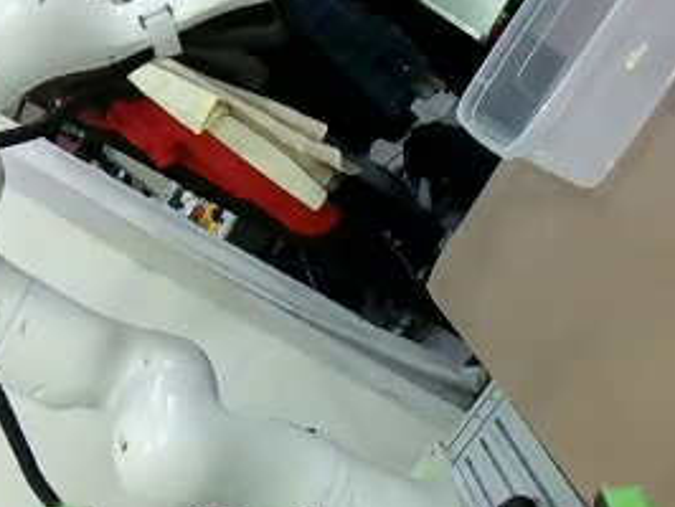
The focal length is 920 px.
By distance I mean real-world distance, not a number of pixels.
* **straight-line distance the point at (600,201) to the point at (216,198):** 151 cm
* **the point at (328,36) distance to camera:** 194 cm
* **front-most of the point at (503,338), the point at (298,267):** the point at (503,338)
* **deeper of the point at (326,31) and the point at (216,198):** the point at (216,198)
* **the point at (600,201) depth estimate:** 83 cm
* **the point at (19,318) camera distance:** 85 cm
